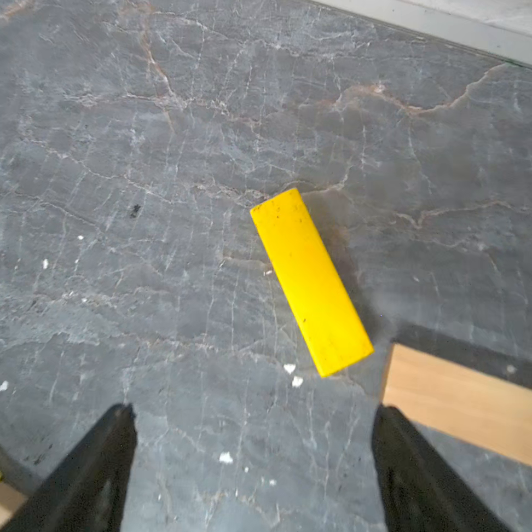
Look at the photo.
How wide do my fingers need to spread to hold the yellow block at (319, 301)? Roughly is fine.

3 centimeters.

